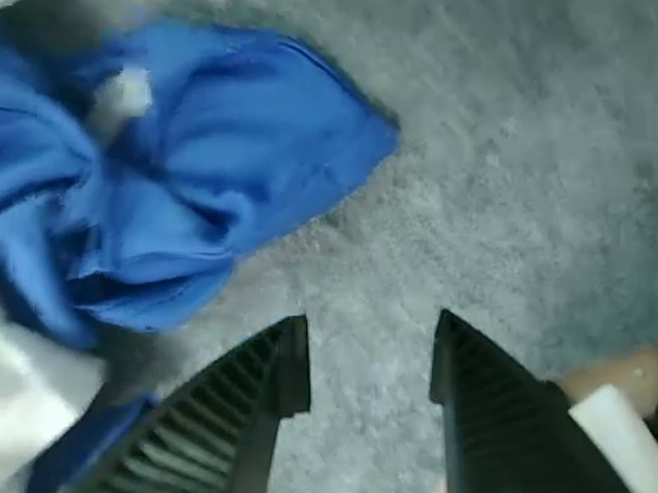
**What is the true 3D distance from the surface at (427, 177) to the surface at (168, 94), in millimetres? Answer in JSON.**
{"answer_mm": 83}

**Report the point-to-point distance between the surface at (511, 24) and the surface at (209, 64). Use millimetres. Answer in JSON.**
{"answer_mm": 90}

**Checking: how far is the surface at (511, 24) from my camera right now, in millimetres? Answer in JSON.**
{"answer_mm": 183}

